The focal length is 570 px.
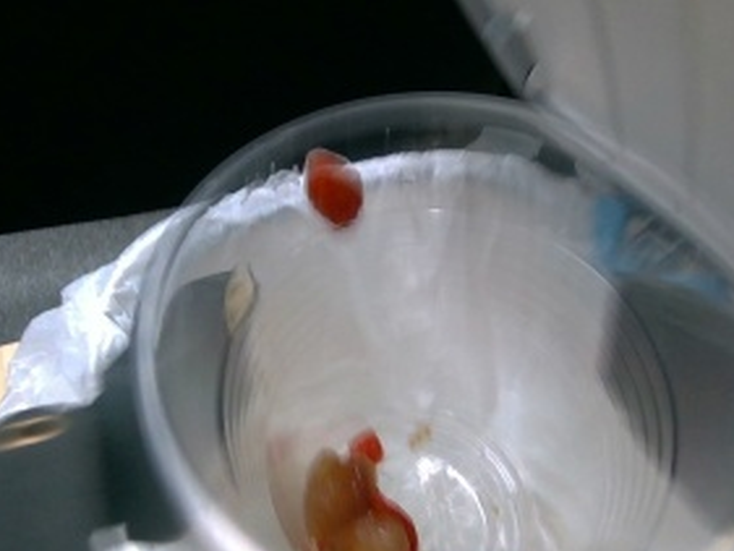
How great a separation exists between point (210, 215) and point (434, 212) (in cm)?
10.8

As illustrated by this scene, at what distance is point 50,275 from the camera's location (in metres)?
1.235

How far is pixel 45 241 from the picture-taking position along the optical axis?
1284 mm

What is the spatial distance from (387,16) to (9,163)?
0.738 m

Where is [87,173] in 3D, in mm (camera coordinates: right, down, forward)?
(-539, -197, 1099)

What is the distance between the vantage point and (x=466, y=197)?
264mm

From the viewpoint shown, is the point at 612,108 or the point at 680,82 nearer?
the point at 680,82

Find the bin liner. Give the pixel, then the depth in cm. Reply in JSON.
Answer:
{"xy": [82, 335], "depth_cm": 16.6}

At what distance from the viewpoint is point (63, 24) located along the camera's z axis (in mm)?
889

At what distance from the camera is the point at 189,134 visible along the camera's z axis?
1.082m

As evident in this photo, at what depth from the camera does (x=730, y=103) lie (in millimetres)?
152

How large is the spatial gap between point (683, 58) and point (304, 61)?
0.947m

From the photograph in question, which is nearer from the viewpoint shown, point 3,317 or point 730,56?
point 730,56

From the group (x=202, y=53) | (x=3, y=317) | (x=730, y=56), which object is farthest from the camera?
(x=3, y=317)

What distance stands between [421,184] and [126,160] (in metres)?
0.988

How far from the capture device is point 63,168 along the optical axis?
1.076 metres

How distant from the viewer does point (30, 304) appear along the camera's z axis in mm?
1184

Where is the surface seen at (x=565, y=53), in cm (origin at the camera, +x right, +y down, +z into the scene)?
(7.3, -8.1, 20.5)
